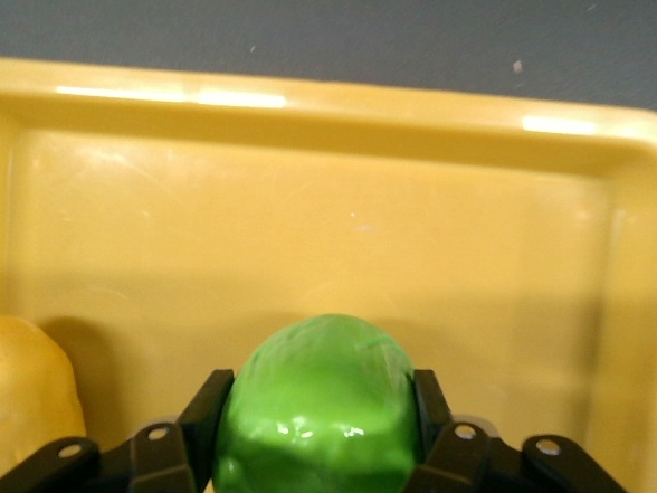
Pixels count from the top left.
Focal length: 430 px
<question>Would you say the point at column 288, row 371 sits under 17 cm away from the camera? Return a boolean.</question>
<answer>True</answer>
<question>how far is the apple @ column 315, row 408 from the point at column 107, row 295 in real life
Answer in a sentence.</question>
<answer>The point at column 107, row 295 and the apple @ column 315, row 408 sit about 14.8 cm from each other.</answer>
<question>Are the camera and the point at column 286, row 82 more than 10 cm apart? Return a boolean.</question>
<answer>True</answer>
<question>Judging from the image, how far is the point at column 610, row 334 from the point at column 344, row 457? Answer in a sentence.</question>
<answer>Taking depth into account, the point at column 610, row 334 and the point at column 344, row 457 are 14.6 cm apart.</answer>
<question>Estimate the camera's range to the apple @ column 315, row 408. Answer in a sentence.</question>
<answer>The z-distance from the camera to the apple @ column 315, row 408 is 11.7 cm.</answer>
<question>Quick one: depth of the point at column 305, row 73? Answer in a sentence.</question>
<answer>From the viewpoint of this photo, the point at column 305, row 73 is 20.1 cm away.</answer>
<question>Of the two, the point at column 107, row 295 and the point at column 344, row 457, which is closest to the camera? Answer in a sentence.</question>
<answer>Of the point at column 344, row 457 and the point at column 107, row 295, the one nearer the lens is the point at column 344, row 457.</answer>
